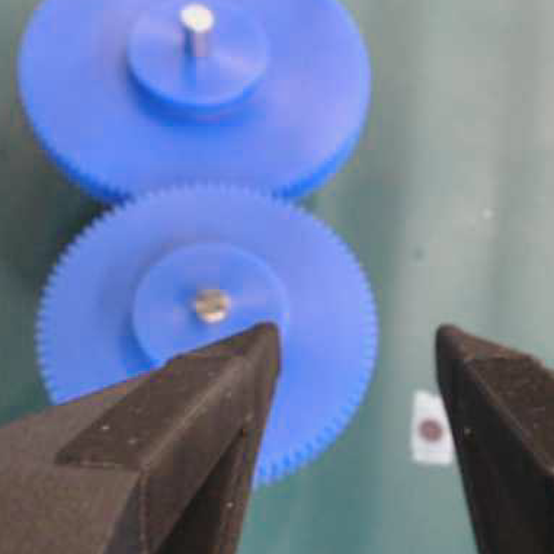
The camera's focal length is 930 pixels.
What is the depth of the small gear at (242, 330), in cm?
35.2
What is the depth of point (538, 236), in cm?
46.0
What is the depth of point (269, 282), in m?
0.345
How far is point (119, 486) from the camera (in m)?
0.094
